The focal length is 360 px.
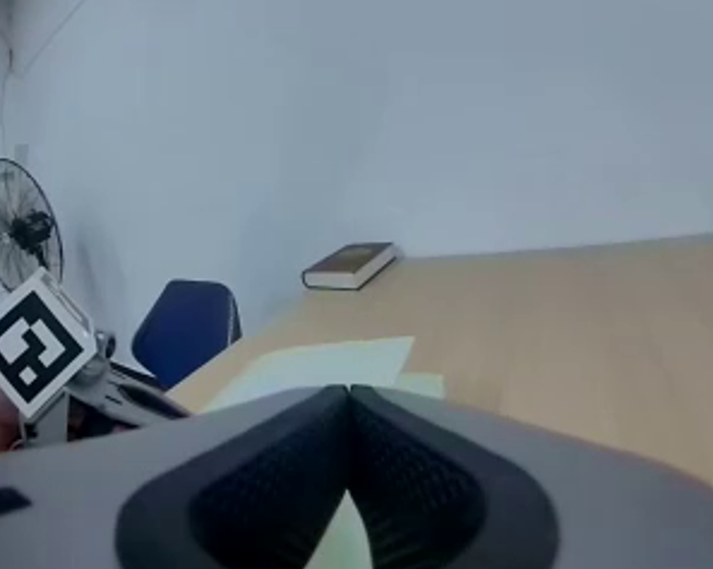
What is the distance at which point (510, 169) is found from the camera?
0.80 meters

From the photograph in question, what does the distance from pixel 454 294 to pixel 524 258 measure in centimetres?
23.6

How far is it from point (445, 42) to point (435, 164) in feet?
1.01

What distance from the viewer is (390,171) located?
0.93m

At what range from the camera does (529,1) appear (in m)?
0.62

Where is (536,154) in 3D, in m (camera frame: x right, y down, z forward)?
(0.425, -0.292, 0.760)

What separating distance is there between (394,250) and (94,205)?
5.238ft

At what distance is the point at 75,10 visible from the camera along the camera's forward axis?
120.5 centimetres

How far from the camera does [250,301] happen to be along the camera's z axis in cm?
132.9

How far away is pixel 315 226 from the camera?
42.92 inches

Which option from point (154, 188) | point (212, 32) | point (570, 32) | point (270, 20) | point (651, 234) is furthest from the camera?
point (154, 188)

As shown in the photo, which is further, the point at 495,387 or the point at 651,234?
the point at 651,234

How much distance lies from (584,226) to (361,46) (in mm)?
730

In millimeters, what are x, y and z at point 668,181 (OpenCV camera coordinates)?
(716, -205, 654)

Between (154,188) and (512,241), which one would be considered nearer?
(512,241)

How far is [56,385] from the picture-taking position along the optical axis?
0.607 ft

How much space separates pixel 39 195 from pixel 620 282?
7.221 feet

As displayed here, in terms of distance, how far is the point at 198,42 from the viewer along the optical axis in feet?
3.29

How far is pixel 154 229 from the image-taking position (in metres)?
1.43

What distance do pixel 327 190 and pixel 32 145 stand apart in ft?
7.22

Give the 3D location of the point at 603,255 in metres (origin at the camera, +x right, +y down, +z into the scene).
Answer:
(0.539, -0.046, 0.705)

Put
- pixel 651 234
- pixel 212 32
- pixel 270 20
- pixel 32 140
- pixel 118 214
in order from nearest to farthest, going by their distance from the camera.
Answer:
pixel 651 234 → pixel 270 20 → pixel 212 32 → pixel 118 214 → pixel 32 140

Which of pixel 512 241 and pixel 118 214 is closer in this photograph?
pixel 512 241
